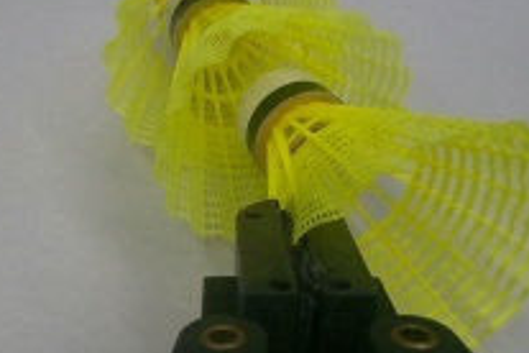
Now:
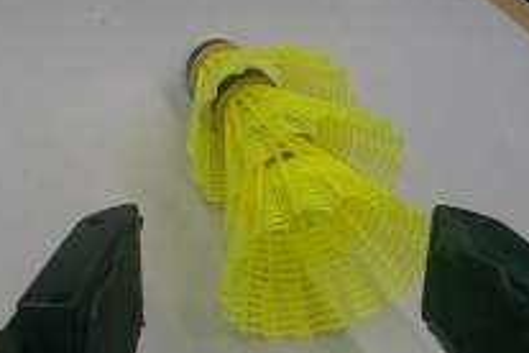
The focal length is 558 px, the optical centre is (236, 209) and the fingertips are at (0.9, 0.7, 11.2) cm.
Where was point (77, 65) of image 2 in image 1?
[54, 7]
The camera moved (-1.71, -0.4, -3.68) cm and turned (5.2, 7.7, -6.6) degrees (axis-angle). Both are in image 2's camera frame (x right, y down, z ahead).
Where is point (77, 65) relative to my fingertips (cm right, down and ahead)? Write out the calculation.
In image 1: (54, 7)
Lens distortion: small
Corrected for the turn = (54, 7) rotated by (-5.2, -7.7, 6.6) degrees = (-3, 30)
Shift in x = -3 - 77 = -80 px
Pixels from centre = -3 - 236 = -239 px
Depth = (focal length × move right - pixels from centre × move ahead) / shift = (558 × (-1.71) - (-239) × (-3.68)) / (-80) = (-954.18 - 879.52) / (-80) = -1833.7 / (-80) = 22.9 cm
Right of the camera = (x - centre x) × depth / focal length = (77 - 236) × 22.9 / 558 = -6.5 cm
Down from the camera = (y - centre y) × depth / focal length = (65 - 209) × 22.9 / 558 = -5.9 cm
Offset = (right, down, depth) - fingertips = (-6.5, -5.9, 22.9) - (0.9, 0.7, 11.2) = (-7.4, -6.6, 11.7) cm
Is that point where the fingertips would close? no
